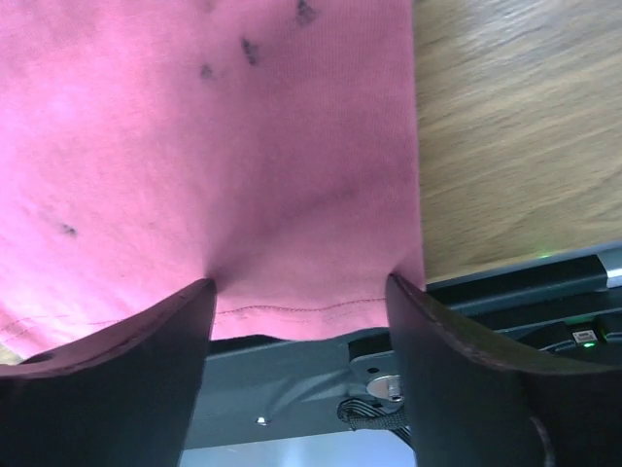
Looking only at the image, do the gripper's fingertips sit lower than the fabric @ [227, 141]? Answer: yes
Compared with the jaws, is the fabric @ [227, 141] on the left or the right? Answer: left
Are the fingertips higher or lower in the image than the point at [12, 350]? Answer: higher
